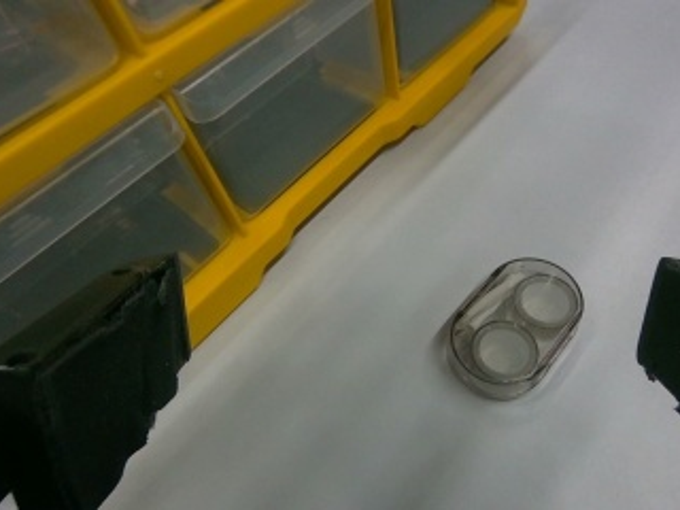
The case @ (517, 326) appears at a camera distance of 0.18 meters.
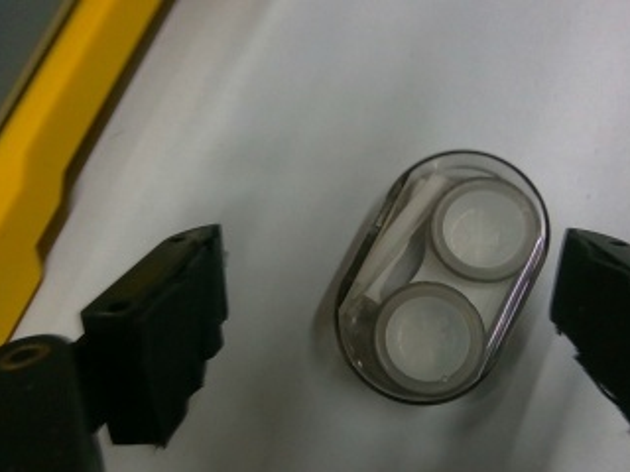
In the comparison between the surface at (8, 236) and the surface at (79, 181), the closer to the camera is the surface at (8, 236).
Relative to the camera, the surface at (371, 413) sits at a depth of 0.11 meters.
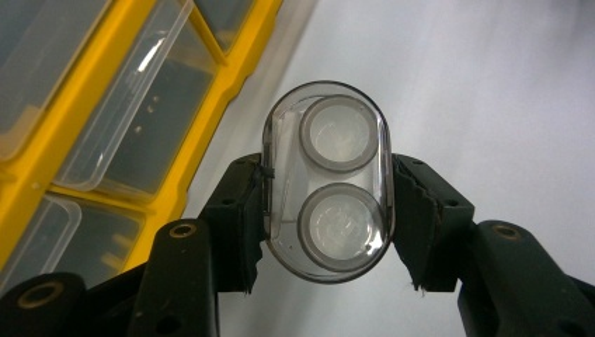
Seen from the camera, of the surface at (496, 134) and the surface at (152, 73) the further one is the surface at (496, 134).
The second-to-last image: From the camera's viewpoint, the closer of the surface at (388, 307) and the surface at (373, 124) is the surface at (388, 307).
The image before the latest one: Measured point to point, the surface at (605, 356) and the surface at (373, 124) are 0.09 meters apart.
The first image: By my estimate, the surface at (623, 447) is 0.17 meters from the camera.
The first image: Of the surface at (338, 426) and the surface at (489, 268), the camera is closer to the surface at (338, 426).
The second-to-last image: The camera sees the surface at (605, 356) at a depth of 0.07 meters.
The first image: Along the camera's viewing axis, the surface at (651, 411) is 0.17 meters out.
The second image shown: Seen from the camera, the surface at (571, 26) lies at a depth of 0.12 meters.
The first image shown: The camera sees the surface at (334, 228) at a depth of 0.25 meters.
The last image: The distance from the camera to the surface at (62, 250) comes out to 0.14 meters.
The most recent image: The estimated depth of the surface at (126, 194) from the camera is 0.18 meters.
